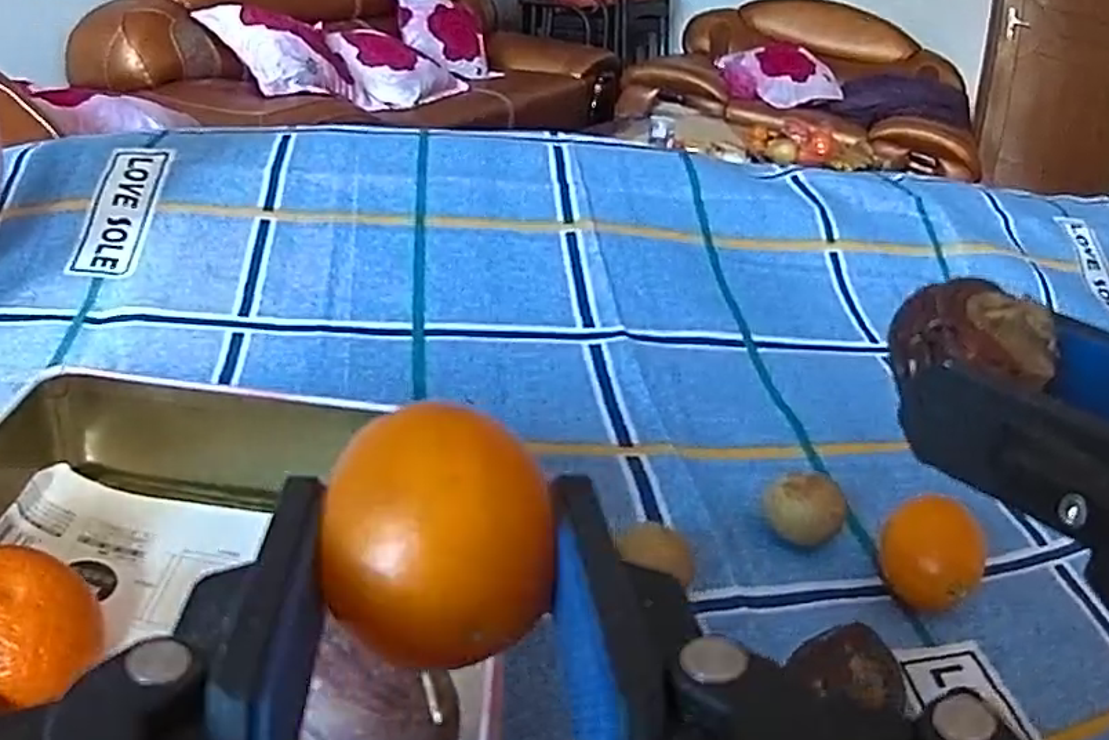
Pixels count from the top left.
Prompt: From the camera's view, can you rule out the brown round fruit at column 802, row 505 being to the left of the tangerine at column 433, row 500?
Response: Yes

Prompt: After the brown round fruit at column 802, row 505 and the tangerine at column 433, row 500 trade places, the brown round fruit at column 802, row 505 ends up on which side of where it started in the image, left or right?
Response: Left

